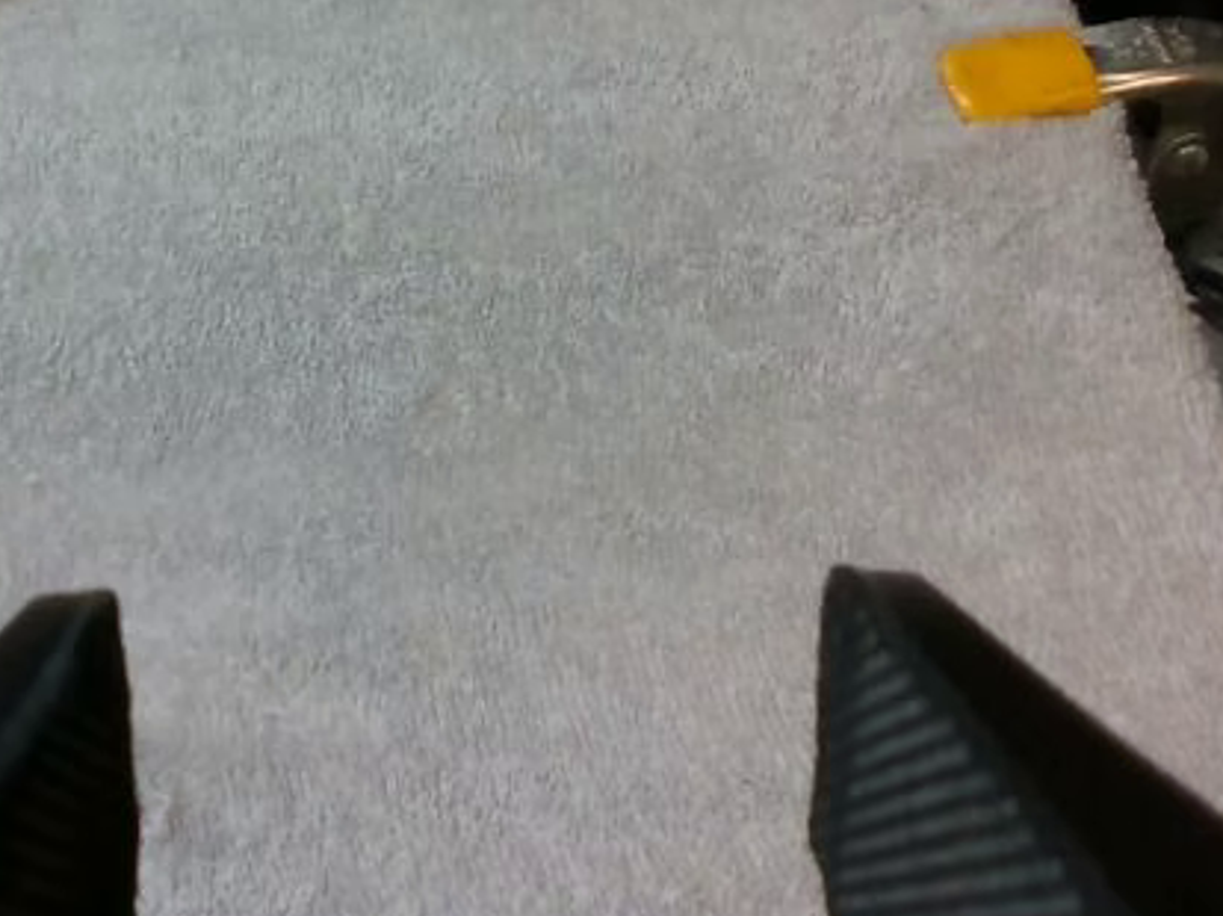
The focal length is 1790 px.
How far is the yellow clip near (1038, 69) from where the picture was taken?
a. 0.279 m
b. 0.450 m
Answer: b. 0.450 m
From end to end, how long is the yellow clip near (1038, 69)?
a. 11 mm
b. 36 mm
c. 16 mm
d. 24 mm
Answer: b. 36 mm
